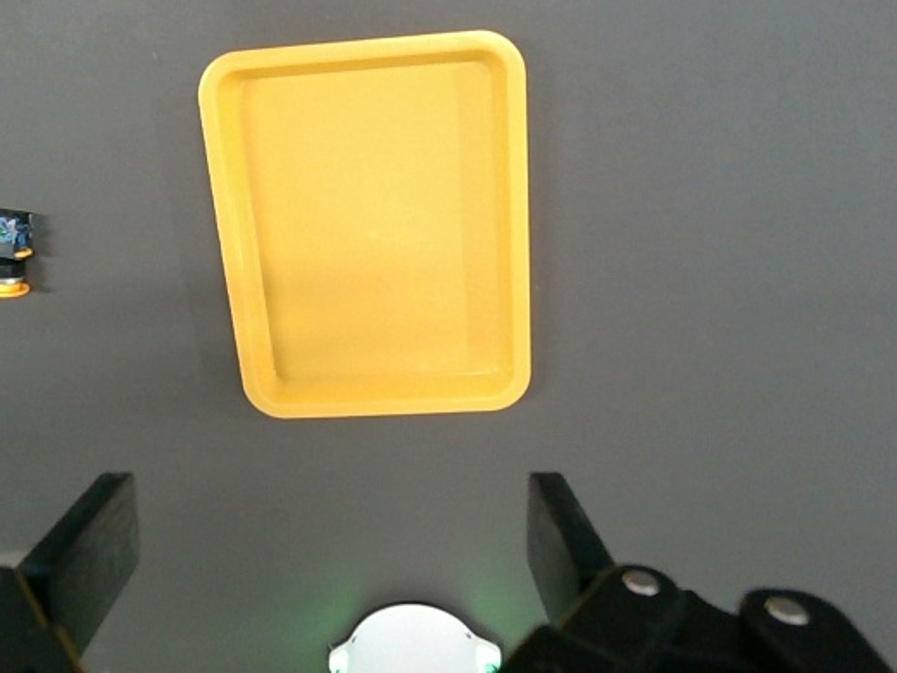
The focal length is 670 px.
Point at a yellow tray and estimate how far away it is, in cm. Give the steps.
Position in the image: (368, 159)
Edge pixels: (360, 42), (378, 412)
Span in pixels = sqrt((378 - 360)^2 + (412 - 42)^2) = 370 px
True span ≈ 33.4 cm
Distance = focal length * true span / span in pixels = 670 * 33.4 / 370 = 60.5 cm
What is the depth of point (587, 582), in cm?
11.2
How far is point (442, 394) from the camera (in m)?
0.628
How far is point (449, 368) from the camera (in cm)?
63.6
